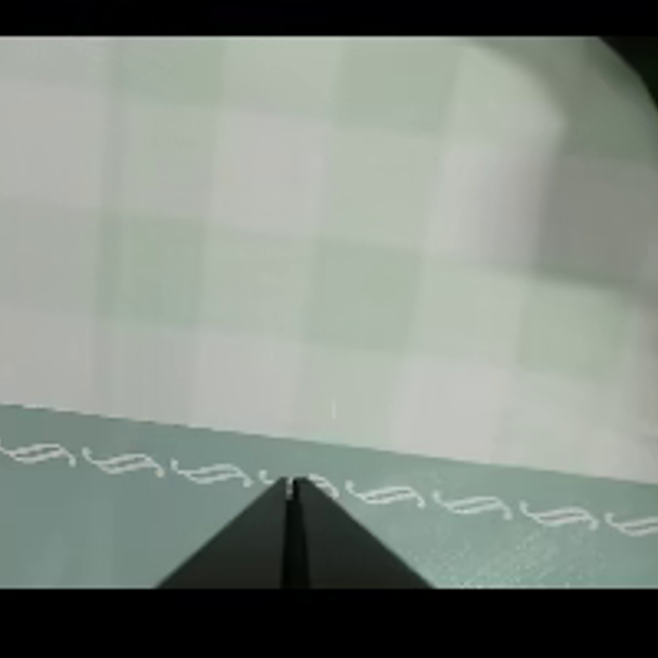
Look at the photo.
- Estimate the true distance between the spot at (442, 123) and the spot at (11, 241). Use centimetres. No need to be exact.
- 16cm
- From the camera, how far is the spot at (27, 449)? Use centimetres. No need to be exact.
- 30cm
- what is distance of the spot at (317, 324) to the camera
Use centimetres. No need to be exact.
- 29cm
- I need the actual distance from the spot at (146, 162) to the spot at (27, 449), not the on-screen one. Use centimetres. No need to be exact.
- 13cm
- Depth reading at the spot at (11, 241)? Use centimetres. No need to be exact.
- 28cm
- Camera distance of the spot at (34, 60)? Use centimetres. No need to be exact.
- 26cm
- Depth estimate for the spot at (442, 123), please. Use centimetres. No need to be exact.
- 27cm
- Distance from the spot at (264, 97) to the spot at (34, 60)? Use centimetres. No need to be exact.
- 8cm
